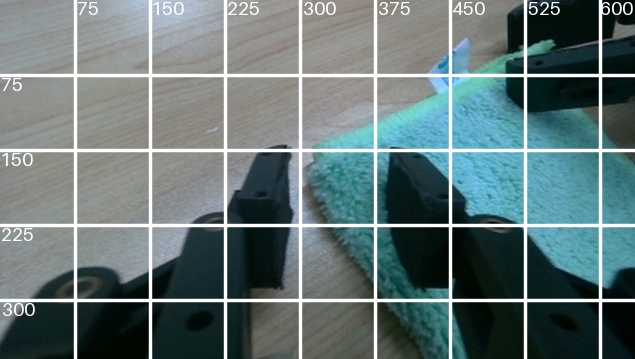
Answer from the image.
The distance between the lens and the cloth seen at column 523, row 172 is 11.5 cm.
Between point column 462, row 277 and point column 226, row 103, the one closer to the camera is point column 462, row 277.
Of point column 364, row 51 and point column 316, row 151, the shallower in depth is point column 316, row 151.
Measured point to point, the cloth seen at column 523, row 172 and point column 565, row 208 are 1.8 cm apart.
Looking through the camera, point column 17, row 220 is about 9.4 cm away.
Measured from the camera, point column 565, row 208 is 11.1 cm away.
